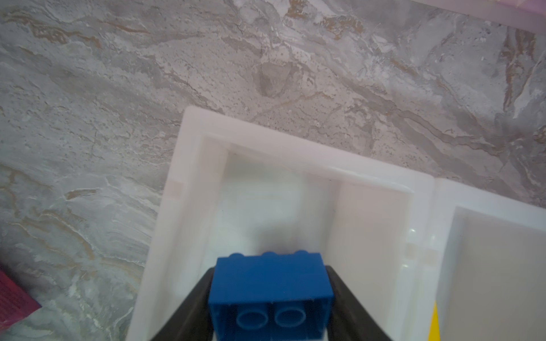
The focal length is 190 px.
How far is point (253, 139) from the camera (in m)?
0.09
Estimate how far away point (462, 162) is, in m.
0.18
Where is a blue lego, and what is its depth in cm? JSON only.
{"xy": [272, 294], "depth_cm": 6.8}
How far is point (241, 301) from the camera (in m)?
0.07
